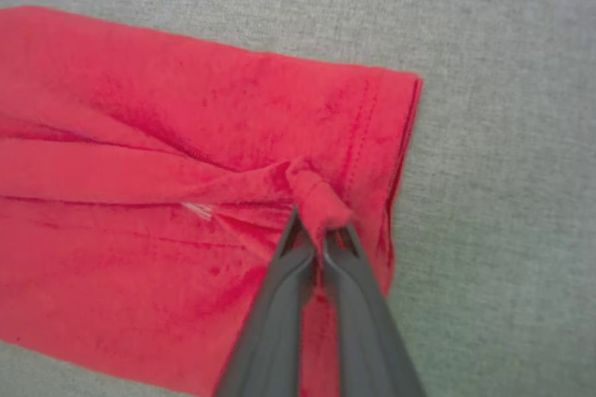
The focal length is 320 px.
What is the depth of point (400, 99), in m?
0.115
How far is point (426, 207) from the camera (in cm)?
11.6
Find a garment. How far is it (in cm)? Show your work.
Position in the image: (116, 148)
Edges: (102, 371), (162, 33)
Apparent size = sqrt((162 - 102)^2 + (371 - 33)^2) = 343 px
Physical size: about 13.6 cm
Distance from the camera = focal length * physical size / apparent size = 320 * 13.6 / 343 = 12.7 cm
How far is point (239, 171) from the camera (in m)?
0.120
